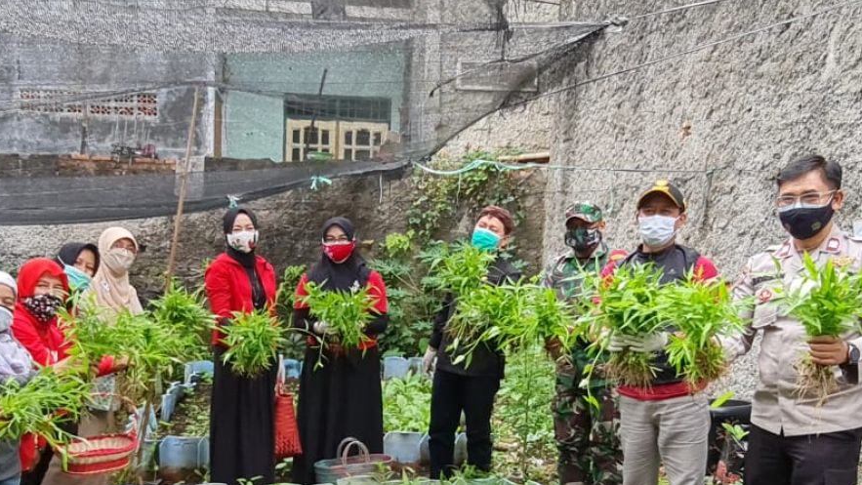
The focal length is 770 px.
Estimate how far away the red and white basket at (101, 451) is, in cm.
350.8
